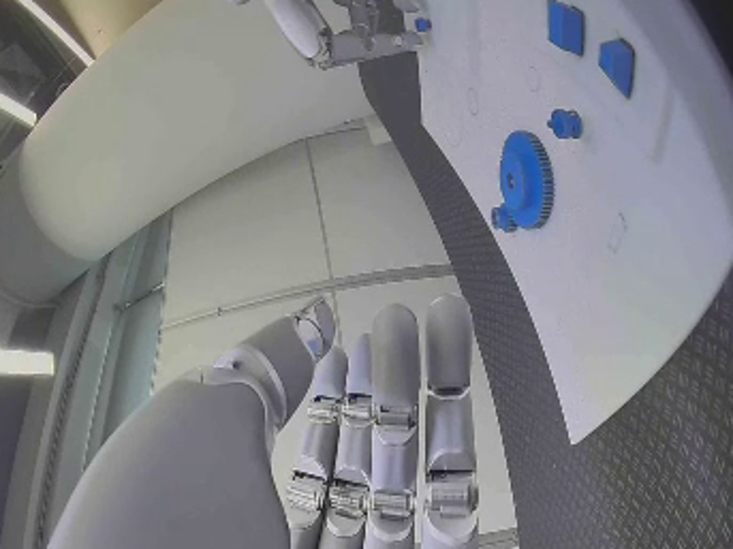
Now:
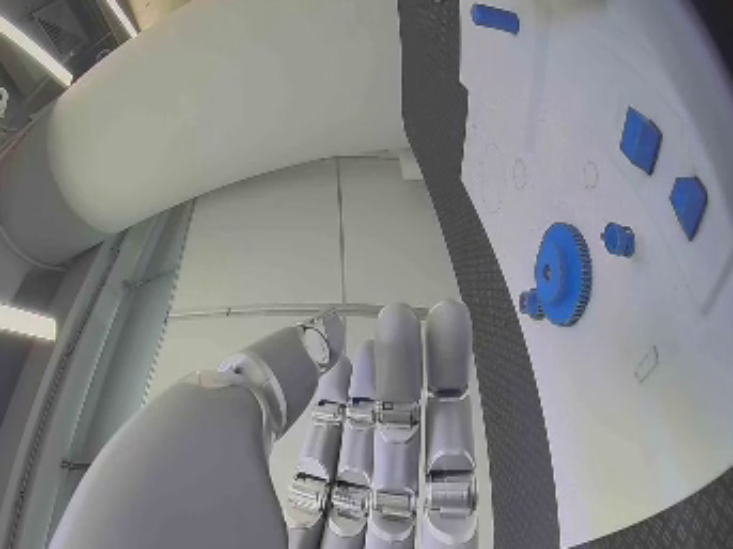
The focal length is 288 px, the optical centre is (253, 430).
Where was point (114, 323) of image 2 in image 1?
[109, 347]
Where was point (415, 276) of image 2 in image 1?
[398, 238]
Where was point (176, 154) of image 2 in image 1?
[148, 169]
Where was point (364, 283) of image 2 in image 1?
[348, 255]
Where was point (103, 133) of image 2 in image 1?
[75, 164]
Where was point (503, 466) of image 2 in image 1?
[504, 387]
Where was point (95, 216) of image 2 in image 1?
[77, 246]
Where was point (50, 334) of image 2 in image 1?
[48, 369]
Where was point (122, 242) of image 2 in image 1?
[107, 266]
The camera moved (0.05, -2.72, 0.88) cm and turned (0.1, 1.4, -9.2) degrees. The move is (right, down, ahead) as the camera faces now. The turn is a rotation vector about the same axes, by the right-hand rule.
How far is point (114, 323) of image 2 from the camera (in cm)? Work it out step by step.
In image 1: (109, 347)
Lens distortion: too large to triangulate
Depth by eye ≈ 174.2 cm
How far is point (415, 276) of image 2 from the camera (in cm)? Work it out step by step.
In image 1: (398, 238)
Lens distortion: too large to triangulate
Depth by eye ≈ 105.8 cm
